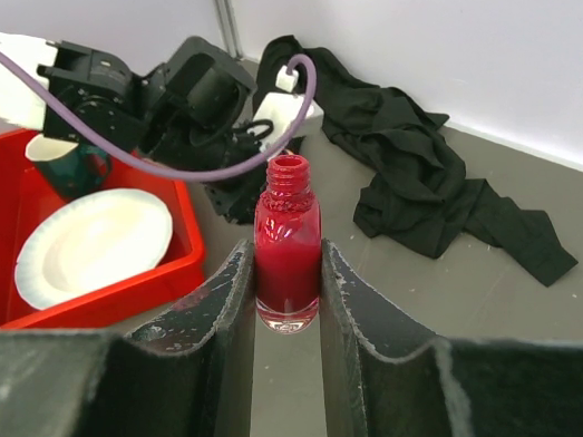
If this photo were rotated 180 degrees, would the green mug at (68, 164) end up to the right or left of the red polish bottle at (288, 224)?
=> Right
Listing them right to left as the camera sees them, which should I name first, the red polish bottle at (288, 224) or the green mug at (68, 164)?
=> The red polish bottle
If both were identical tools, which would look larger to this wrist camera, the green mug at (68, 164) or the red polish bottle at (288, 224)?
=> The red polish bottle
If a pan meant to centre the red tray at (16, 197) went the wrong way, which edge of the view would the red tray at (16, 197) drift toward, left or right?
=> Left
